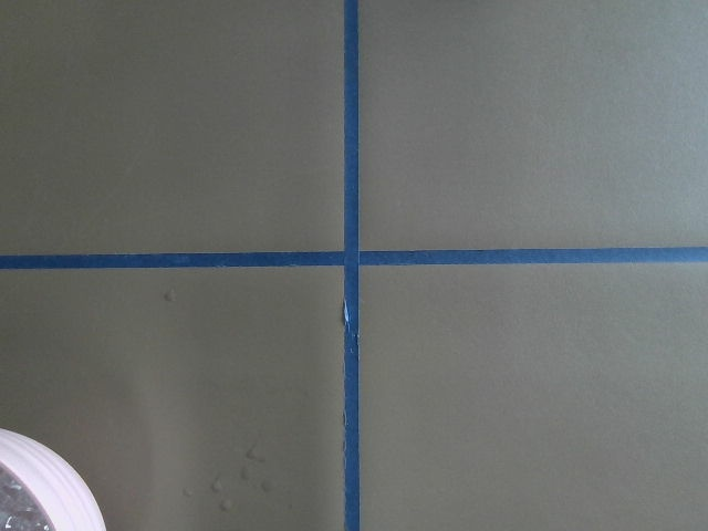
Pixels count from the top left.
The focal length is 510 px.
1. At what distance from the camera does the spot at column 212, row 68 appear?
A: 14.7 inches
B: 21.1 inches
A
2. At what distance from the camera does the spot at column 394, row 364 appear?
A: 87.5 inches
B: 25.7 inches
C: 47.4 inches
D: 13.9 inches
D
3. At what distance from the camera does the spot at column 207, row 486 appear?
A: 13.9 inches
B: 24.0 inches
A
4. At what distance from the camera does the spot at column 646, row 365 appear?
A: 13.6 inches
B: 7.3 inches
A
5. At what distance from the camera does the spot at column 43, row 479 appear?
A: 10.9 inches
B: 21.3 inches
A
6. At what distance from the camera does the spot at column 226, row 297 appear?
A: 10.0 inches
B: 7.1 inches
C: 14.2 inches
C
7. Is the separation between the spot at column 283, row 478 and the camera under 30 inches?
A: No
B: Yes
B
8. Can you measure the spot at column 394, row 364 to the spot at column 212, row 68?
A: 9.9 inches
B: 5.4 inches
A
